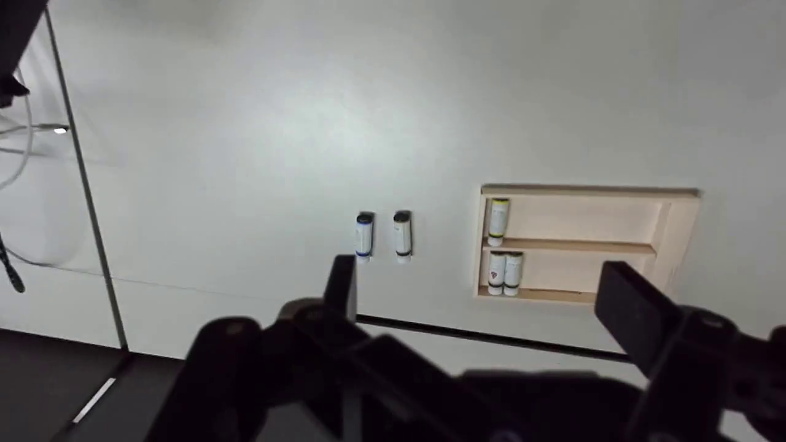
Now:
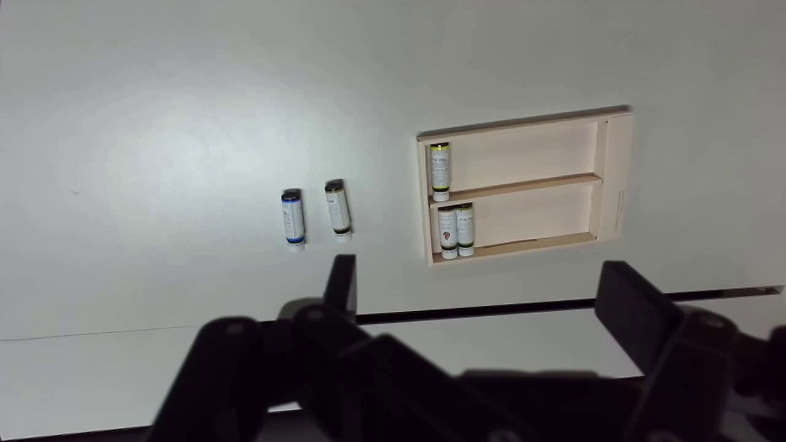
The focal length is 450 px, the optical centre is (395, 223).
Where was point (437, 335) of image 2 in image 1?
[471, 353]
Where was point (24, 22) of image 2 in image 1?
[186, 56]
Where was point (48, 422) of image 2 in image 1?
[158, 345]
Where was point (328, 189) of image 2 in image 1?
[396, 218]
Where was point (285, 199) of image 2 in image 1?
[359, 220]
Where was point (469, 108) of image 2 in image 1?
[536, 170]
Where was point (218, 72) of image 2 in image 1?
[322, 110]
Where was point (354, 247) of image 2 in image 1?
[410, 267]
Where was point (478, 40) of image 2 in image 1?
[555, 112]
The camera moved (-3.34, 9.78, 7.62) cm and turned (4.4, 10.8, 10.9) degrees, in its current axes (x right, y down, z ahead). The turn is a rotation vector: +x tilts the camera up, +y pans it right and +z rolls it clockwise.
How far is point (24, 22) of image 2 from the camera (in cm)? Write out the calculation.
Same point in image 1: (186, 56)
Lens distortion: small
Corrected for the turn = (186, 56) rotated by (-4.4, -10.8, -10.9) degrees = (50, 131)
Shift in y = 131 − 22 = 109 px
Pixels from centre = 131 − 223 = -92 px
Depth = (focal length × move down − pixels from centre × move ahead) / shift = (450 × 9.78 − (-92) × 7.62) / 109 = (4401 − (-701.04)) / 109 = 5102.04 / 109 = 46.8 cm
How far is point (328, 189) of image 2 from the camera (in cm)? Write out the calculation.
Same point in image 1: (396, 218)
Lens distortion: small
Corrected for the turn = (396, 218) rotated by (-4.4, -10.8, -10.9) degrees = (313, 261)
Shift in y = 261 − 189 = 72 px
Pixels from centre = 261 − 223 = 38 px
Depth = (focal length × move down − pixels from centre × move ahead) / shift = (450 × 9.78 − 38 × 7.62) / 72 = (4401 − 289.56) / 72 = 4111.44 / 72 = 57.1 cm
